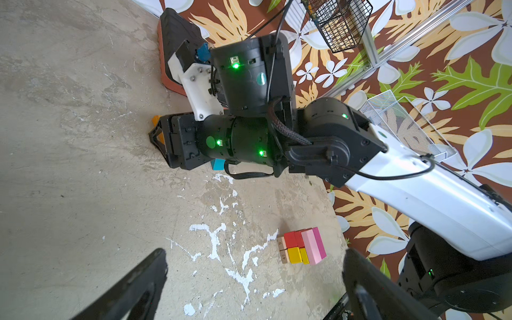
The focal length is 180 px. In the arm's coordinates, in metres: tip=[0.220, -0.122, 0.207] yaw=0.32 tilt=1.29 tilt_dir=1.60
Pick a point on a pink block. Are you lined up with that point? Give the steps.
Pink block: at (308, 236)
Going straight down, the gripper lands at: (129, 294)
Error right in the picture ≈ 0.284 m
Error up in the picture ≈ 0.103 m
Picture right, in the arm's axes = (cos(yaw), sin(yaw)) = (cos(0.32), sin(0.32)) = (0.949, 0.315)
Picture up, in the arm's axes = (-sin(yaw), cos(yaw)) = (-0.315, 0.949)
Move = error right × picture right + error up × picture up = 0.284 × (0.949, 0.315) + 0.103 × (-0.315, 0.949) = (0.237, 0.187) m
Goal = tip + move = (0.220, -0.122) + (0.237, 0.187) = (0.457, 0.065) m
Length of the move = √(0.237² + 0.187²) = 0.302 m
Lined up (within 0.02 m)? 0.302 ≥ 0.02, so no
